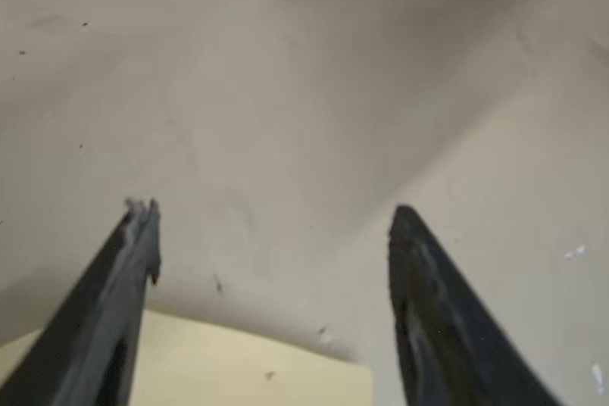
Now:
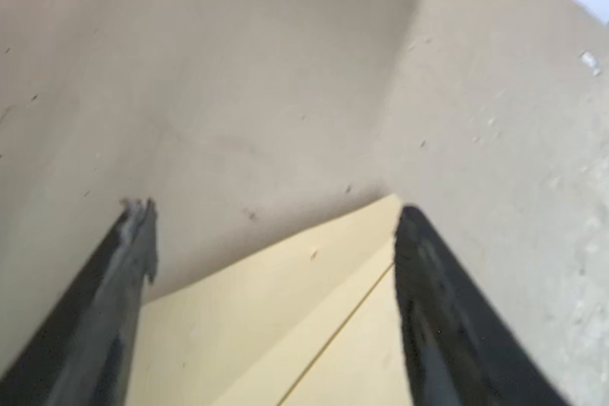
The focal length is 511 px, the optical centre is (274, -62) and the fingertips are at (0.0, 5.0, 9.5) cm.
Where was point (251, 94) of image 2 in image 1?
[274, 166]
